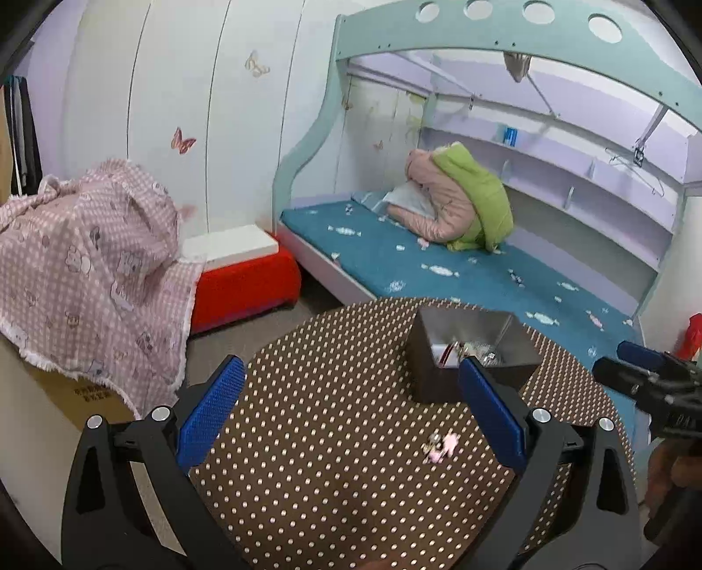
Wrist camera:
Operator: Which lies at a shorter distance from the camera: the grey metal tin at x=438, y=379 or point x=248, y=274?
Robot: The grey metal tin at x=438, y=379.
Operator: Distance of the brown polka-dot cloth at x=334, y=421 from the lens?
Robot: About 0.24 metres.
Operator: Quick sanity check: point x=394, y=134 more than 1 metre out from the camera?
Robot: Yes.
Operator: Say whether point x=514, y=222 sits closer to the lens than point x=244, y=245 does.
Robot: No.
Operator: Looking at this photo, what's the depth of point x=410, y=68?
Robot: About 1.37 metres.
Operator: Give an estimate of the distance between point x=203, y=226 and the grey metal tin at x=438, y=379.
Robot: About 1.35 metres.
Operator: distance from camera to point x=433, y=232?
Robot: About 1.33 metres.
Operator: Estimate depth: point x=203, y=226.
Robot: About 1.22 metres.
